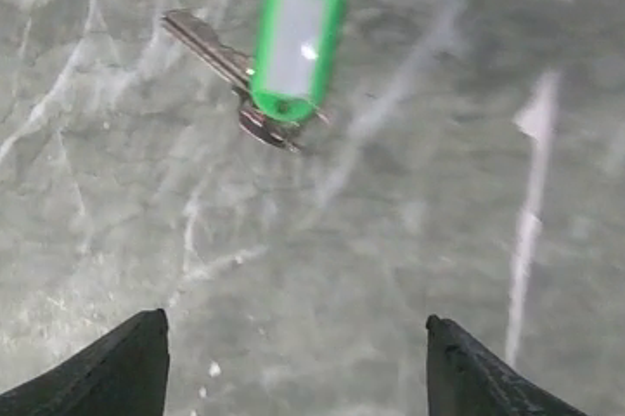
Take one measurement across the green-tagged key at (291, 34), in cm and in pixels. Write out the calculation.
Physical span ≈ 2.3 cm
Edges: (260, 30), (337, 42)
Apparent span = √((337 − 260)² + (42 − 30)²) = 78 px
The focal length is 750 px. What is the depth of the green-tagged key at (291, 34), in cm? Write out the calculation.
Distance = focal length × physical span ÷ apparent span = 750 × 2.3 ÷ 78 = 22.1 cm
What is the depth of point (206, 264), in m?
0.25
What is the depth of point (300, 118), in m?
0.23
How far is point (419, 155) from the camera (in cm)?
23.4
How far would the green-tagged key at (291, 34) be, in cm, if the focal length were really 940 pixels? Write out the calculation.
Distance = focal length × physical span ÷ apparent span = 940 × 2.3 ÷ 78 = 27.7 cm
